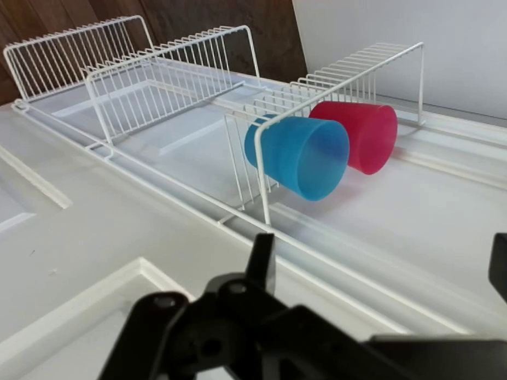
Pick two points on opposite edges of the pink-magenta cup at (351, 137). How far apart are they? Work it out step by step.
Physical size ≈ 6.7 cm
Edges: (350, 166), (354, 103)
Size in the image = √((354 - 350)² + (166 - 103)²) = 63 px
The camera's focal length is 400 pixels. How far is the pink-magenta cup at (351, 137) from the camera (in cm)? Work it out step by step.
Distance = focal length · physical size / size in the image = 400 · 6.7 / 63 = 42.5 cm
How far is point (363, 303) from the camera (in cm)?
32.8
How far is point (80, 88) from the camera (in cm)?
88.9
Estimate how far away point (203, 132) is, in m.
0.63
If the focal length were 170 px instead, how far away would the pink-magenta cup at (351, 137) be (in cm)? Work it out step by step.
Distance = focal length · physical size / size in the image = 170 · 6.7 / 63 = 18.1 cm
